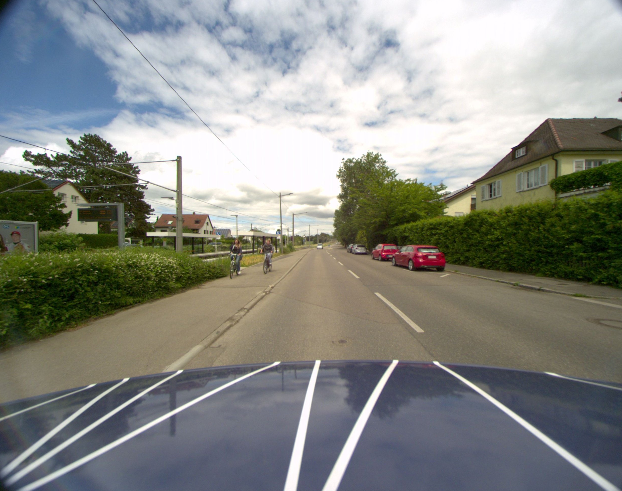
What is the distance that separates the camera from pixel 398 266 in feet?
46.6

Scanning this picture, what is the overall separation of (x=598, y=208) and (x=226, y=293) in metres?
12.5

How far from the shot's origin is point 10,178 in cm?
2286

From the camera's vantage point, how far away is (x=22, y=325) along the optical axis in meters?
3.86

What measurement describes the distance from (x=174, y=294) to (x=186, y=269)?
110 cm

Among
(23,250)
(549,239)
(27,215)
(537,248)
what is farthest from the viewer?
(27,215)

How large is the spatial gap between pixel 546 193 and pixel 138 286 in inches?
939

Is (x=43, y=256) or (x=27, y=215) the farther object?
(x=27, y=215)

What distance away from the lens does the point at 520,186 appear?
58.6 ft

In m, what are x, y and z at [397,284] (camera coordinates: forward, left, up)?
(8.74, -3.38, -1.52)

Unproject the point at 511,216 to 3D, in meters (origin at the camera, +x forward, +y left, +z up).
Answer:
(10.47, -9.48, 1.38)

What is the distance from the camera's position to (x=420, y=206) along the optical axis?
26.7 meters

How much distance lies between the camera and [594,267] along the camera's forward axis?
23.6 ft

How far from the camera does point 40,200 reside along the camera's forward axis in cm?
2363

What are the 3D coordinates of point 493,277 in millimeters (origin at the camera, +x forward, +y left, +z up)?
(10081, -8256, -1453)

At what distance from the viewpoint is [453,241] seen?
49.5ft

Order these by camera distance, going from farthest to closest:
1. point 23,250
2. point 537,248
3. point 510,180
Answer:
1. point 510,180
2. point 537,248
3. point 23,250

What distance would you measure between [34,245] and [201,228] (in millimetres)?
58331

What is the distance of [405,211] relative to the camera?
2677cm

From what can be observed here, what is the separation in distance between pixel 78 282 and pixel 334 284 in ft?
24.0

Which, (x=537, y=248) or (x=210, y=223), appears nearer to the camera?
(x=537, y=248)

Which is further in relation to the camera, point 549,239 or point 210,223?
point 210,223

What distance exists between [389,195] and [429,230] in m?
9.15
